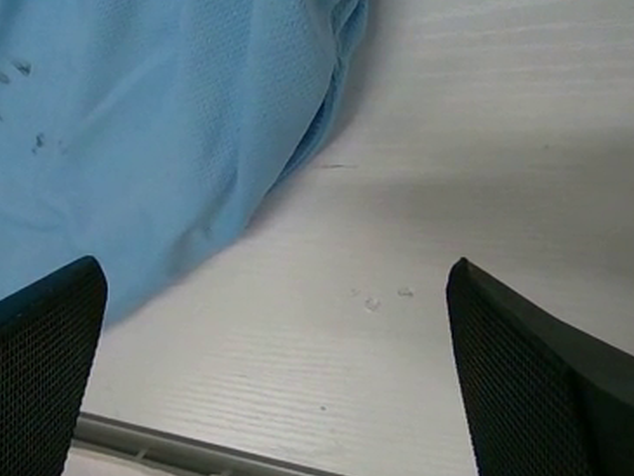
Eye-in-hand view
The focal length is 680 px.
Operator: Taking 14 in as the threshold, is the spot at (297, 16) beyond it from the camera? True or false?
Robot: False
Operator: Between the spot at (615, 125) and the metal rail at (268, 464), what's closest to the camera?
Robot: The spot at (615, 125)
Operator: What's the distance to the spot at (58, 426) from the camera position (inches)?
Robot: 4.8 in
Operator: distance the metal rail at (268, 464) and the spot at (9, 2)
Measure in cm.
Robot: 24.1 cm
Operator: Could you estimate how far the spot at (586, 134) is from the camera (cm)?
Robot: 18.6 cm
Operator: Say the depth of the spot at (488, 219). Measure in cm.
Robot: 21.3 cm
